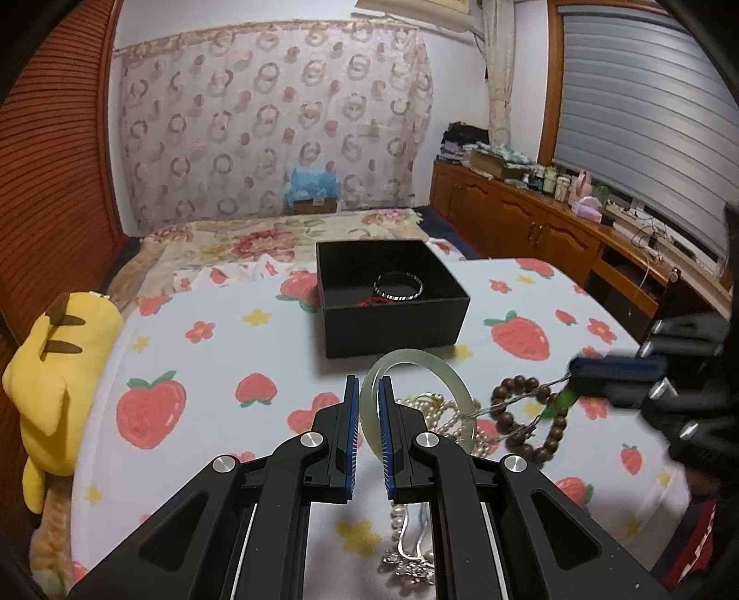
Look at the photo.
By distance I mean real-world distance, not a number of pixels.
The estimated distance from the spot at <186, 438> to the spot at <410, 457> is 18.9 cm.
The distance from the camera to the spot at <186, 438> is 17.1 cm.
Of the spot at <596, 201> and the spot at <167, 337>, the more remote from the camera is the spot at <596, 201>.
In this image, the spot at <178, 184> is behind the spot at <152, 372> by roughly 130.8 cm.
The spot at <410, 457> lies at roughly 7.5 cm from the camera.
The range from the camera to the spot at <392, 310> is 22.8 cm.
